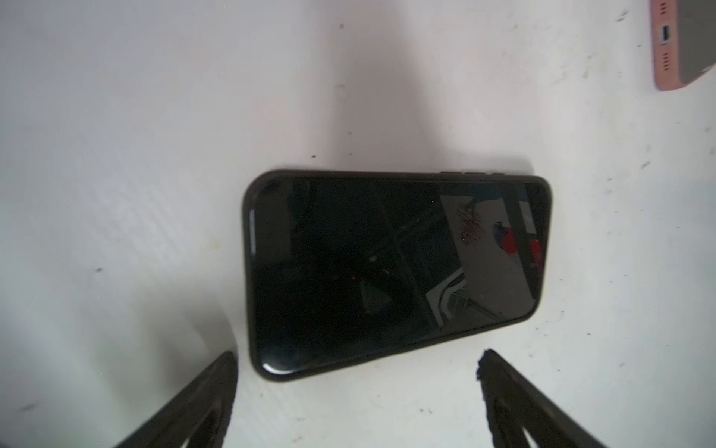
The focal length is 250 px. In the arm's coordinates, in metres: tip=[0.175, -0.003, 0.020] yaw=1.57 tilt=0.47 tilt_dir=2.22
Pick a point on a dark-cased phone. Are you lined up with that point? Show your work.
Dark-cased phone: pixel (387, 263)
Where the gripper would land: (346, 350)
Offset right in the image ~ 0.017 m
Offset up in the image ~ 0.032 m
Image right, in the arm's axes = (cos(yaw), sin(yaw)) = (cos(1.57), sin(1.57)) = (0.001, 1.000)
Image up, in the arm's axes = (-sin(yaw), cos(yaw)) = (-1.000, 0.001)
Move = offset right * image right + offset up * image up = 0.017 * (0.001, 1.000) + 0.032 * (-1.000, 0.001) = (-0.032, 0.017) m
Goal = tip + move = (0.175, -0.003) + (-0.032, 0.017) = (0.143, 0.014) m
Length of the move = sqrt((-0.032)**2 + 0.017**2) = 0.036 m
Lined up (within 0.02 m)? 0.036 >= 0.02, so no
